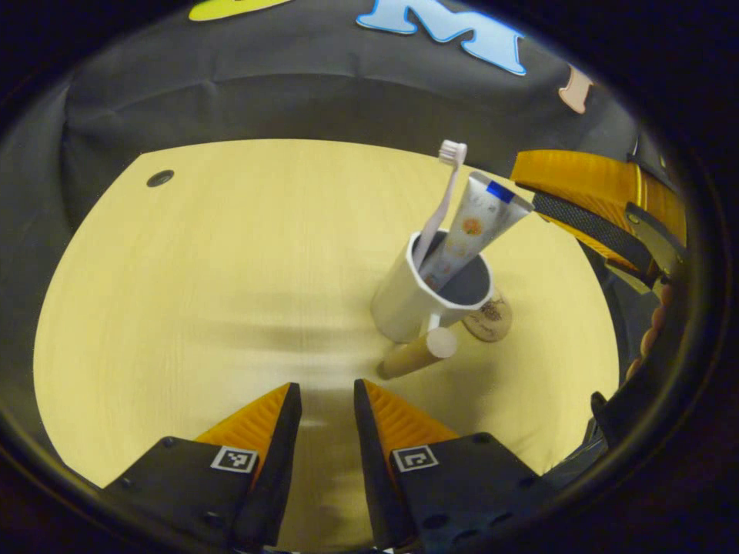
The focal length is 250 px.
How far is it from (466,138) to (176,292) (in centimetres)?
65.6

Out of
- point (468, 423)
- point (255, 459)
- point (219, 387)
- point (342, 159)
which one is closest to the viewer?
point (255, 459)

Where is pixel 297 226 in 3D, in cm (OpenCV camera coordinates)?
(-9.1, -7.5, 30.1)

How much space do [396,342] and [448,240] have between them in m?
0.132

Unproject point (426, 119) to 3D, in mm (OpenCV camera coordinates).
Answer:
(145, -384, 425)

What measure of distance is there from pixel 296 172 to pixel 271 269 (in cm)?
22.5

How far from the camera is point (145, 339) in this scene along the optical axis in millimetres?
169

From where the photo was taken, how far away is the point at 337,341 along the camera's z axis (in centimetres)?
23.3

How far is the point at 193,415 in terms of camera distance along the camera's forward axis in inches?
5.86

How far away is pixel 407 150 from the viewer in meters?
0.505

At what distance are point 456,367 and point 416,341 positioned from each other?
0.132m

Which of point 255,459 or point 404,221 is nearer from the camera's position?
point 255,459

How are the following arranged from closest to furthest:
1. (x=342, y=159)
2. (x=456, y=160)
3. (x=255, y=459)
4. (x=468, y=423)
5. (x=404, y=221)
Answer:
(x=255, y=459), (x=456, y=160), (x=468, y=423), (x=404, y=221), (x=342, y=159)

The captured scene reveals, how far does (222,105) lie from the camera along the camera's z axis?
1.047 feet

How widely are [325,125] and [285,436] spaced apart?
56.2 cm

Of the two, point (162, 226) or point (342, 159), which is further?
point (342, 159)

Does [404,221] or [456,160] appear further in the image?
[404,221]

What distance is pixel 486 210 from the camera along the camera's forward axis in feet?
0.468

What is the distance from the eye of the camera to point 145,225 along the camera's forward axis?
0.241 m

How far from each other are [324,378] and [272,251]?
0.565 feet

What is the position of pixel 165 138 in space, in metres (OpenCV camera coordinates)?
(-0.450, -0.387, 0.337)

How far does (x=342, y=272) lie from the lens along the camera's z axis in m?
0.279

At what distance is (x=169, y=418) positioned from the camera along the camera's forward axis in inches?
5.38
